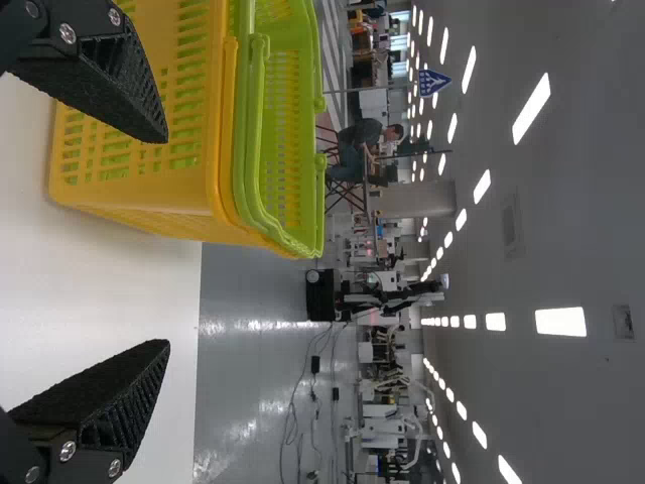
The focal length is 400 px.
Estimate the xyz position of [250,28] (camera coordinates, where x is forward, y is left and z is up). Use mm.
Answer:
(310, 60, 166)

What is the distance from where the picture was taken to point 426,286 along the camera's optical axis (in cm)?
445.4

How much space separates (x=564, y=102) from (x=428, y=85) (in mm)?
2490

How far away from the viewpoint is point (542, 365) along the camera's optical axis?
4.611 m

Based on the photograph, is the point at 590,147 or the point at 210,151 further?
the point at 590,147

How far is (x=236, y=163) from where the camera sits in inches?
10.99

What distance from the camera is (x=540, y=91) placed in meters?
4.236

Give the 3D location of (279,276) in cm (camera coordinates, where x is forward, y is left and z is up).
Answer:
(354.0, 42.0, -33.0)

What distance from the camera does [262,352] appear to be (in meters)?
3.014

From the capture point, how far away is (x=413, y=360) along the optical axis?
27.230 ft

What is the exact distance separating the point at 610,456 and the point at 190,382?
159.83 inches

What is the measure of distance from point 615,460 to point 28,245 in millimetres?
4299

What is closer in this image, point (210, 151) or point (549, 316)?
point (210, 151)

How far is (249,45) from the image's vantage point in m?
0.299

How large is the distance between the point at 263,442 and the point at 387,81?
7281mm

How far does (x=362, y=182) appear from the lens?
4.857 metres

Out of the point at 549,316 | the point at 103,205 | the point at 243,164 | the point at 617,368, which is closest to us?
the point at 243,164

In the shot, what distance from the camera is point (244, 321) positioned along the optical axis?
2.675m

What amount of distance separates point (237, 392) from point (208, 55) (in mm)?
2509

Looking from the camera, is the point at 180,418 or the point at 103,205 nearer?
the point at 103,205

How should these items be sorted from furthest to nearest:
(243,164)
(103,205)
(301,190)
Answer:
1. (301,190)
2. (103,205)
3. (243,164)

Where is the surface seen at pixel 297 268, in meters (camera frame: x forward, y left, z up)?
(4.238, 0.310, -0.309)

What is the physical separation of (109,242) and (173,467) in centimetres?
33.1
